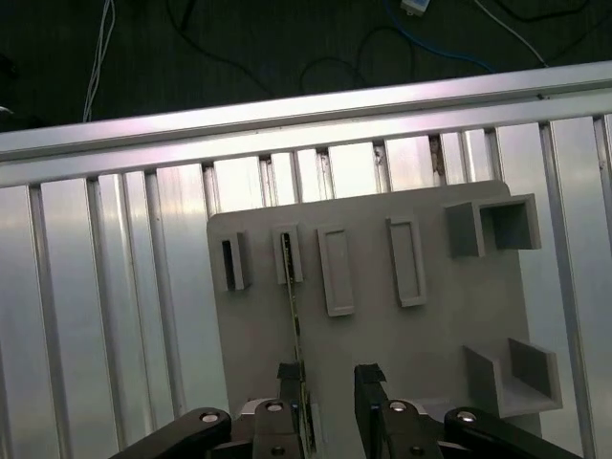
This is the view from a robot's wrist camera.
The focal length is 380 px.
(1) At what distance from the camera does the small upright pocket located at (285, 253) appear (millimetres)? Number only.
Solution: 231
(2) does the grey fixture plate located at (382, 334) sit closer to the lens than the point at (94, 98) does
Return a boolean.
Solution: True
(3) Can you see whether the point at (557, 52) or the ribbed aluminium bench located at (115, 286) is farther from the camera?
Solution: point at (557, 52)
